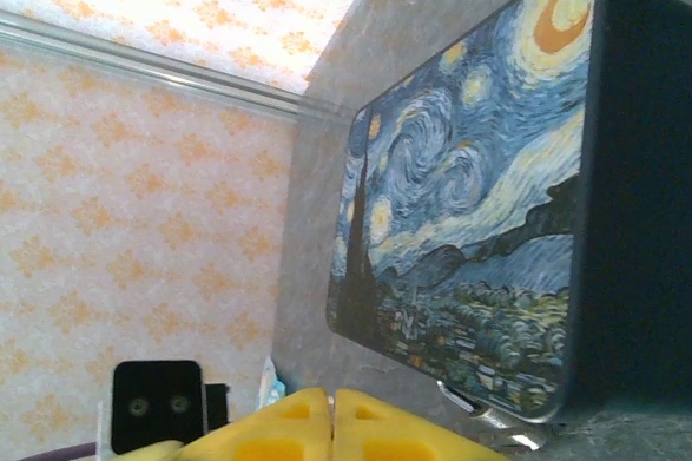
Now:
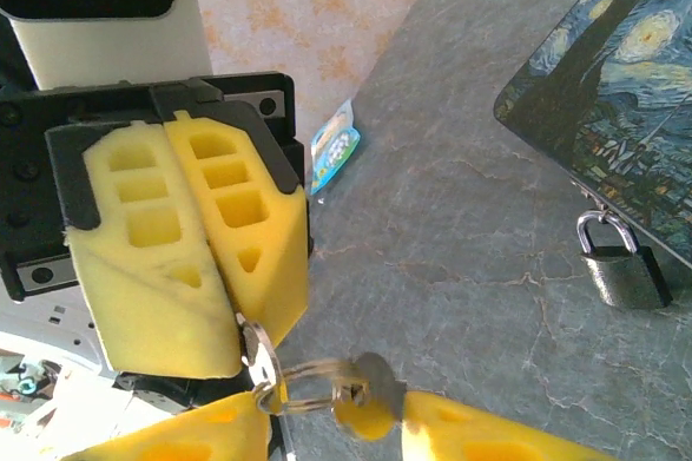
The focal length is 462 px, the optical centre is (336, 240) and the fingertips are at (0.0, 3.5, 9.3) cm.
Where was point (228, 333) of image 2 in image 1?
out of view
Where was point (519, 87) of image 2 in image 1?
[333, 297]
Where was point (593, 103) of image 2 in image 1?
[375, 286]
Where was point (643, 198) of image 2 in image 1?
[435, 355]
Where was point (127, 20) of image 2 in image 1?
out of view
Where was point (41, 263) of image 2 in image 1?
out of view
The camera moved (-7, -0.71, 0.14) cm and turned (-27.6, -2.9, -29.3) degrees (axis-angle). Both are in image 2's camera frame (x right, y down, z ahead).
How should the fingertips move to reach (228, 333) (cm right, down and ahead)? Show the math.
Same point in image 1: out of view, so can't triangulate
Depth ≈ 8.3 cm
Right of the camera = (x - centre x) × depth / focal length = (228 - 336) × 8.3 / 462 = -1.9 cm
Down from the camera = (y - centre y) × depth / focal length = (333 - 240) × 8.3 / 462 = 1.7 cm
Offset = (right, down, depth) - fingertips = (-1.9, 1.7, 8.3) - (0.0, 3.5, 9.3) = (-1.9, -1.8, -1.0) cm
Would the fingertips close on that exact spot? no
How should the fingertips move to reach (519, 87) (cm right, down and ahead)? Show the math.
Same point in image 1: (333, 297)
Lens distortion: small
Corrected for the turn = (333, 297) rotated by (27.6, 2.9, 29.3) degrees = (386, 74)
Disparity in x = 386 - 519 = -133 px
Pixels from centre = 386 - 336 = 50 px
Depth = (focal length × move right - pixels from centre × move ahead) / disparity = (462 × (-7) - 50 × 0.14) / (-133) = (-3234 - 7) / (-133) = -3241 / (-133) = 24.4 cm
Right of the camera = (x - centre x) × depth / focal length = (519 - 336) × 24.4 / 462 = 9.7 cm
Down from the camera = (y - centre y) × depth / focal length = (87 - 240) × 24.4 / 462 = -8.1 cm
Offset = (right, down, depth) - fingertips = (9.7, -8.1, 24.4) - (0.0, 3.5, 9.3) = (9.7, -11.6, 15.1) cm
Would the fingertips close on that exact spot? no
